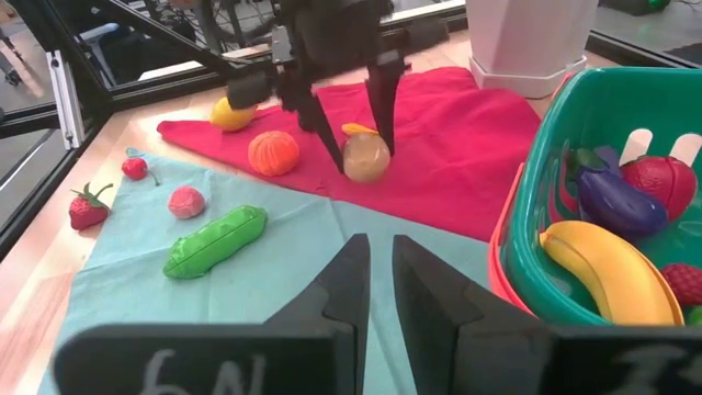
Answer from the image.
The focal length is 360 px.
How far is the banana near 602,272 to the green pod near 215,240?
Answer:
264 mm
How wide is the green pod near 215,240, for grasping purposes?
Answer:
32 mm
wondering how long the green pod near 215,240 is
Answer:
91 mm
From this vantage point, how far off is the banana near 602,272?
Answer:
198 mm
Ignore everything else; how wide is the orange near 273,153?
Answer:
53 mm
